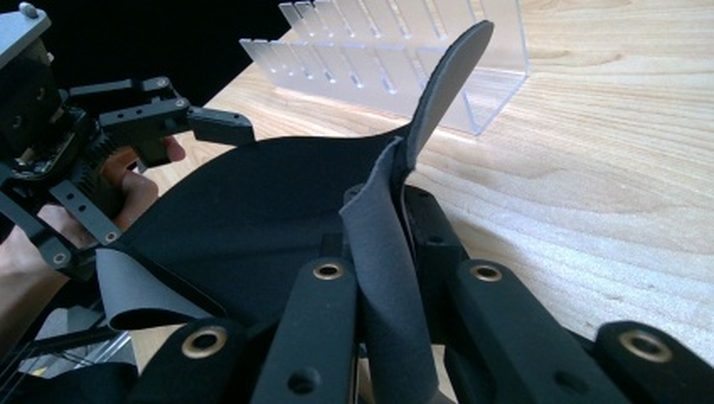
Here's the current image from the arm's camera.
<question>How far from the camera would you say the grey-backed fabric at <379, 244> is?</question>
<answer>I'd say 7.2 cm.</answer>
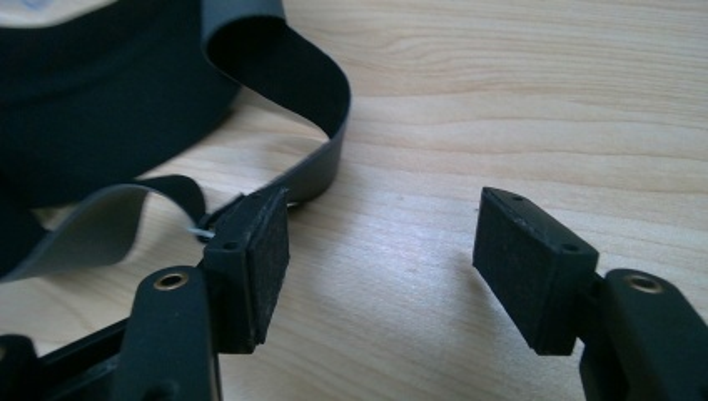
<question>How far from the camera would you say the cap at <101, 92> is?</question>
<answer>I'd say 17.8 cm.</answer>
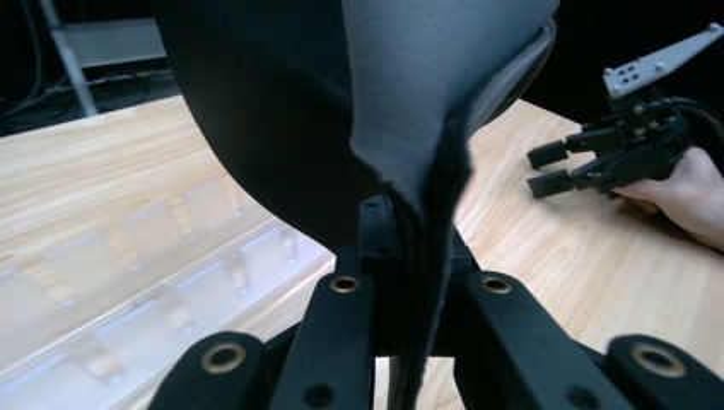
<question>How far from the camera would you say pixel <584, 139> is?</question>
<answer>I'd say 44.6 cm.</answer>
